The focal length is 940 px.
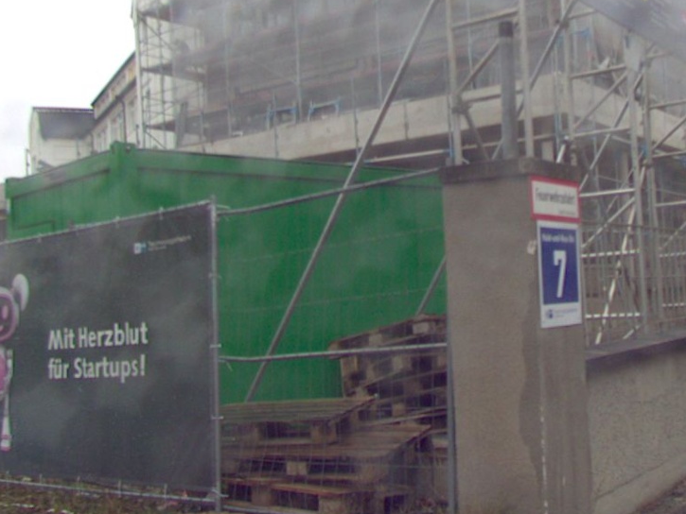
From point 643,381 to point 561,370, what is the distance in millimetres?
1489

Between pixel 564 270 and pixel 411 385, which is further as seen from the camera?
pixel 411 385

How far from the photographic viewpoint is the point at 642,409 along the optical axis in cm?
553

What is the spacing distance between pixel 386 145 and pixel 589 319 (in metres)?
18.8

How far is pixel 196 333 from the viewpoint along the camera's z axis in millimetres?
5909

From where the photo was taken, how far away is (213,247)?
18.7 ft

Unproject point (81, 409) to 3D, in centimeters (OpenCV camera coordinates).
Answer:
(-179, 102, 658)

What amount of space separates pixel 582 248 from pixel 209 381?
2.42m

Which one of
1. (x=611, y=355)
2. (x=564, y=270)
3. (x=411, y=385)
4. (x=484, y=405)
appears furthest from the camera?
(x=411, y=385)

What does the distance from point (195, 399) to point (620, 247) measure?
2.79m

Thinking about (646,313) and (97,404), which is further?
(97,404)

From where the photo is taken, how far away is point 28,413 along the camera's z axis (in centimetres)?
711

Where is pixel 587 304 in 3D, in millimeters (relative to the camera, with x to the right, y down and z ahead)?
(1211, 229, 4611)

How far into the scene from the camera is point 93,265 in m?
6.64

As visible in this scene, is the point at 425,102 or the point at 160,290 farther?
the point at 425,102

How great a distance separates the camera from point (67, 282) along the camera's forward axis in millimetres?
6874

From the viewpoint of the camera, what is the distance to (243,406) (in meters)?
6.82

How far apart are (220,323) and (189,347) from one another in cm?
30

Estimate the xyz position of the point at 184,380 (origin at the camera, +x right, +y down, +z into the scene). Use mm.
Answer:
(-983, 749, 5923)

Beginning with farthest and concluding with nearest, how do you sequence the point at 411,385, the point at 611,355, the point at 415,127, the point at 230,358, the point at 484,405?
the point at 415,127 → the point at 411,385 → the point at 484,405 → the point at 230,358 → the point at 611,355

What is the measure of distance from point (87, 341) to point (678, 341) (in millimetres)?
3985

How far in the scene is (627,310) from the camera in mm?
5801

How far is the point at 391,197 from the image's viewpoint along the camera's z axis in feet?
33.9
